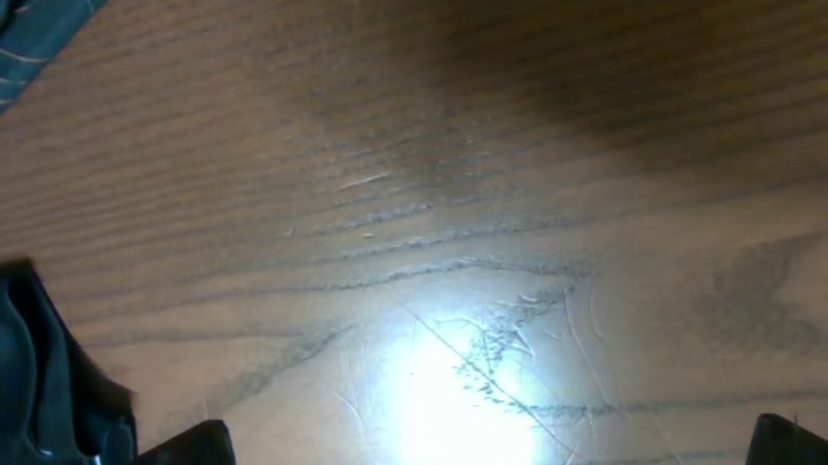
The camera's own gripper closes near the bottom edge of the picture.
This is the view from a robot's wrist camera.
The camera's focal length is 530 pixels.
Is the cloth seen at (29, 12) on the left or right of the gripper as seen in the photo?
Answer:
Left.
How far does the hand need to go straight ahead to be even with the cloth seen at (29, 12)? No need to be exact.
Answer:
11 cm.
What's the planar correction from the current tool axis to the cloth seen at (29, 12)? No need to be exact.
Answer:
Left 14 cm / up 8 cm.
